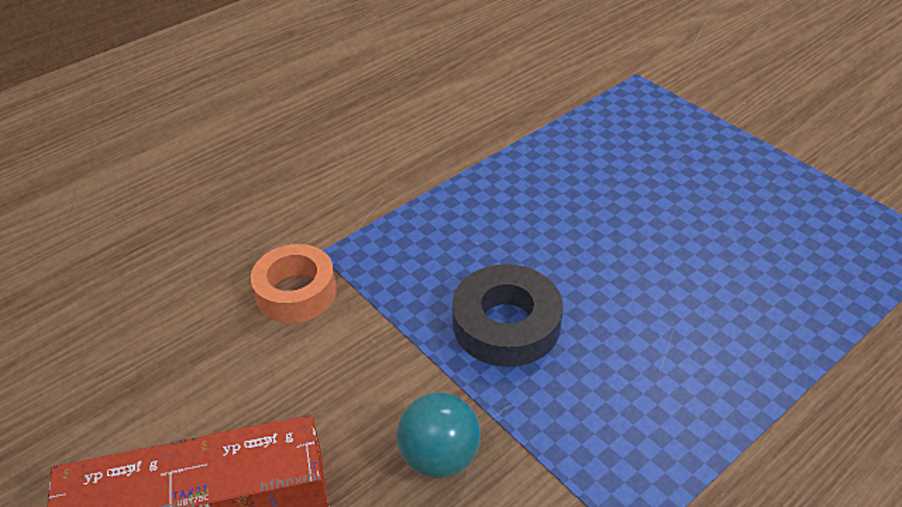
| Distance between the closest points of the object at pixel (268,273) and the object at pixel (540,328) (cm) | 7.9 |
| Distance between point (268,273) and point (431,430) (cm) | 17.5 |
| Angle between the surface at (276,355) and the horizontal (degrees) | 0 |
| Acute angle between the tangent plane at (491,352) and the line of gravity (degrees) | 0 |
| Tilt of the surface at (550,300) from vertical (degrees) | 90 |
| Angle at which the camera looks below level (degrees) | 45 |
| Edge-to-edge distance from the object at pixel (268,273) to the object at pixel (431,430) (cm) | 10.8 |
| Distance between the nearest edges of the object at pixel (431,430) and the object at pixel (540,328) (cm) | 4.7 |
